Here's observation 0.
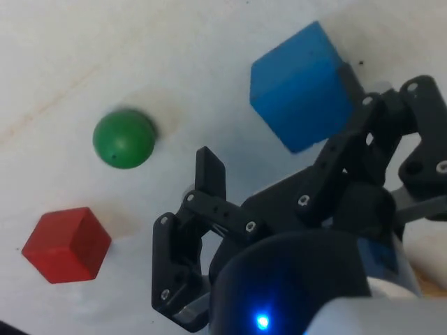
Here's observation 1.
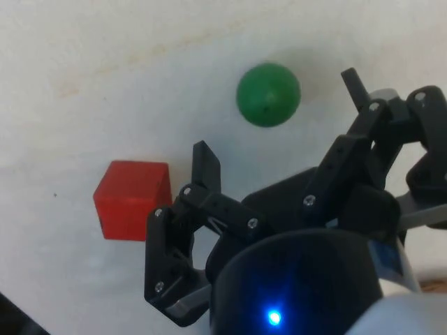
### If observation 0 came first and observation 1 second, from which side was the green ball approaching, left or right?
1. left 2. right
1

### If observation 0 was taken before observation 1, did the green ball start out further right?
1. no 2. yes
1

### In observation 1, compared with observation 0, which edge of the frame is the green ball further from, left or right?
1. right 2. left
2

